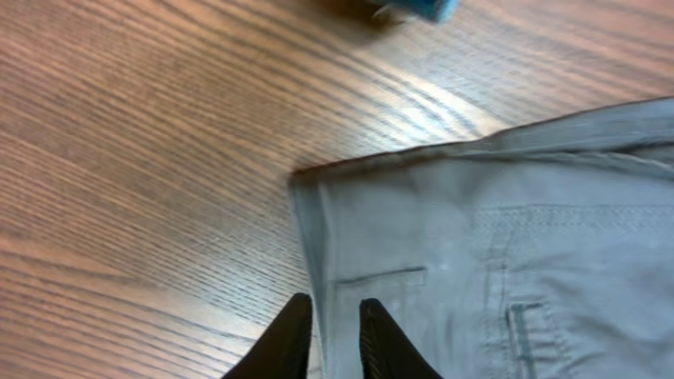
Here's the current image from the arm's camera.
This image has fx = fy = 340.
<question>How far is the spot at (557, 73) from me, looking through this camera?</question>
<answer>approximately 6.8in</answer>
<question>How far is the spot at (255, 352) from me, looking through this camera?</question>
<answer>approximately 2.5in</answer>
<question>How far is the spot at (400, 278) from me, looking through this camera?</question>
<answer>approximately 7.7in</answer>
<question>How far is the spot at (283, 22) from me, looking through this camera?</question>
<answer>approximately 6.5in</answer>
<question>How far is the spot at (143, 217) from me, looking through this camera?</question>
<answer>approximately 7.3in</answer>
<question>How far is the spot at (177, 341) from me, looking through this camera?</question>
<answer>approximately 7.9in</answer>
